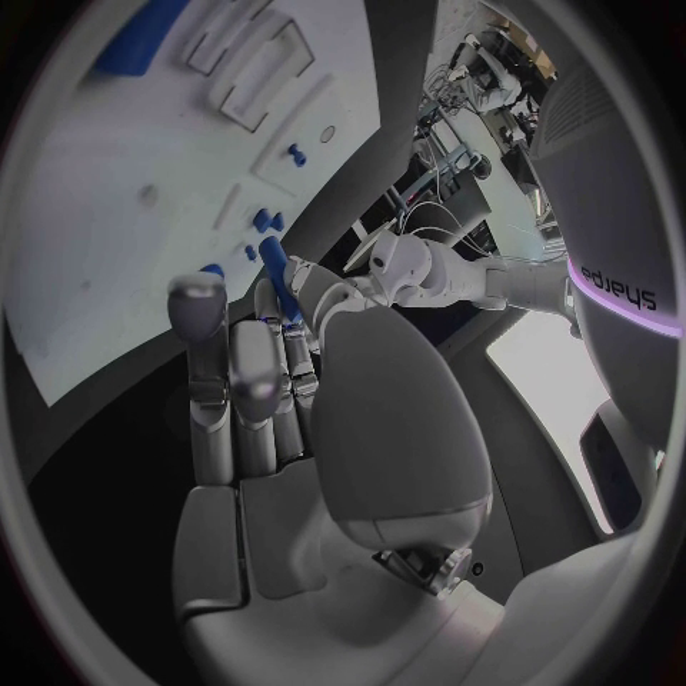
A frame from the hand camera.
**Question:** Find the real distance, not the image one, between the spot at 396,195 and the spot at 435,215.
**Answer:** approximately 34.6cm

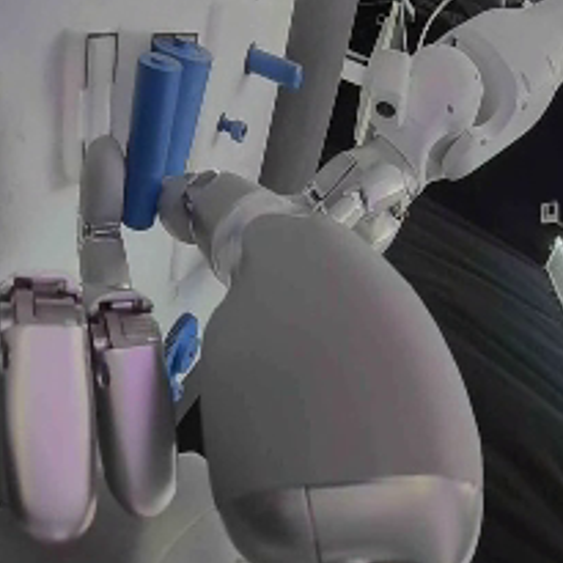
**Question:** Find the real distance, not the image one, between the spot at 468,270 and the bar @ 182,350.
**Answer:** approximately 225.0cm

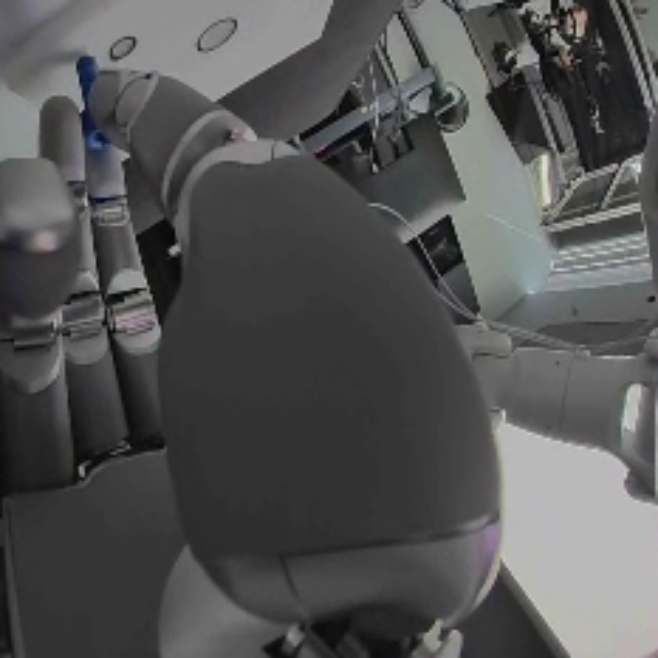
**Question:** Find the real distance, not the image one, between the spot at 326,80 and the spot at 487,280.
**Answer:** approximately 358.1cm

